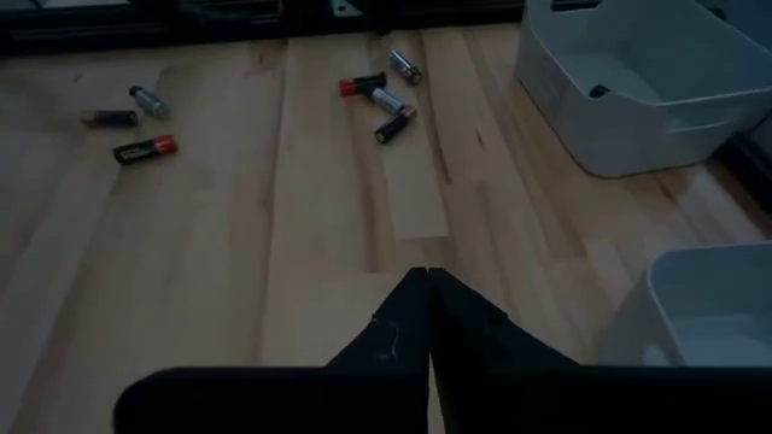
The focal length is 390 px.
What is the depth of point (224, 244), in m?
0.291
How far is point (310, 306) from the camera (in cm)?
26.0
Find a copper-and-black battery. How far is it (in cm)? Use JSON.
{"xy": [355, 86], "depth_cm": 39.2}
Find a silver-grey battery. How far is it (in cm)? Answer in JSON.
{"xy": [148, 101], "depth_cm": 37.9}
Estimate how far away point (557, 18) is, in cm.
39.5
